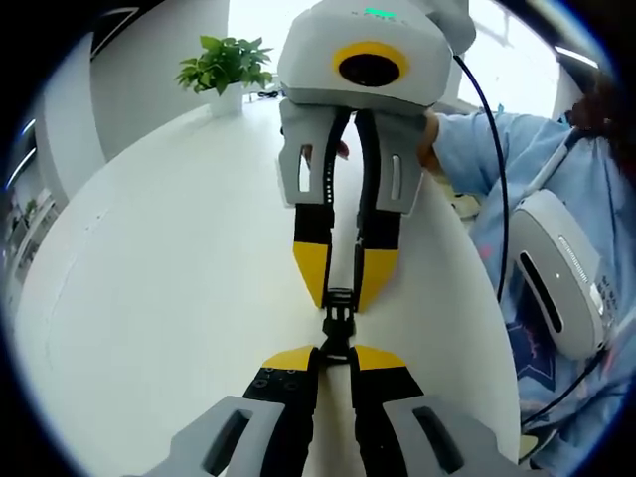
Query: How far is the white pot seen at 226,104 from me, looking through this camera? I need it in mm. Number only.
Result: 579
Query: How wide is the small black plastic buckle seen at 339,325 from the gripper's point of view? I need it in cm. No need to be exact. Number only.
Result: 2
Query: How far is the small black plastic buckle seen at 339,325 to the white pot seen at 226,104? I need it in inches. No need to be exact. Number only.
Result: 33
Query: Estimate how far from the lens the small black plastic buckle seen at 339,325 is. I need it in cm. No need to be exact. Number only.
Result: 13
